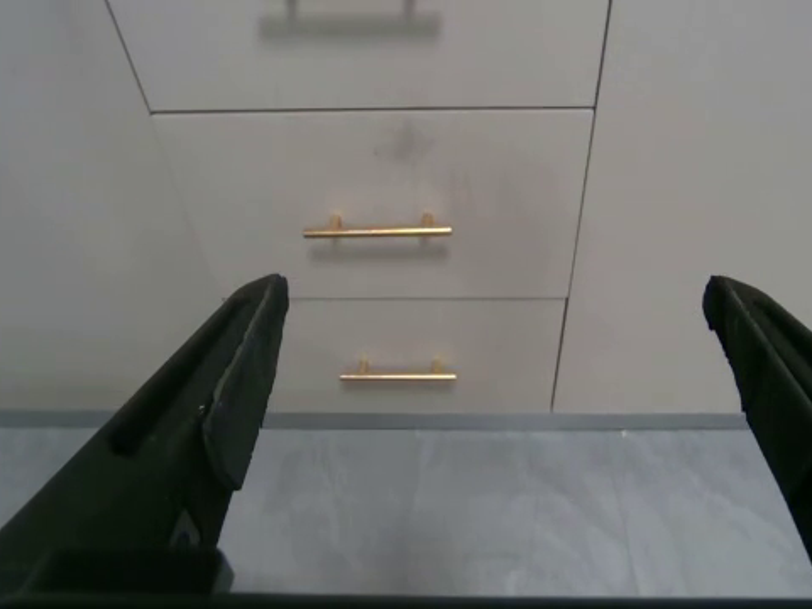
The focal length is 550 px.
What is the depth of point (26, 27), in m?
0.455
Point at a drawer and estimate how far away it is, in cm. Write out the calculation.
Location: (482, 168)
Edges: (186, 203), (579, 203)
Size in the image = 579 - 186 = 393 px
Actual size ~ 40.9 cm
Distance = focal length * actual size / size in the image = 550 * 40.9 / 393 = 57.2 cm
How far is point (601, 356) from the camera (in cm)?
73.3
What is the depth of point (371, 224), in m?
0.590
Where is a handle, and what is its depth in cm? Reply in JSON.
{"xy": [373, 230], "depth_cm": 57.8}
